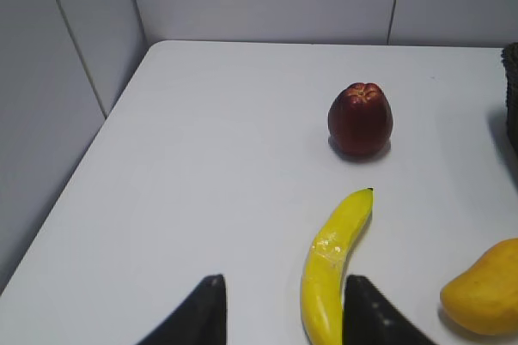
### The banana at (331, 274), relative to the gripper: left side or right side?
Right.

### How far does the hand need to go straight ahead to be even with the banana at (331, 274)?
22.5 cm.

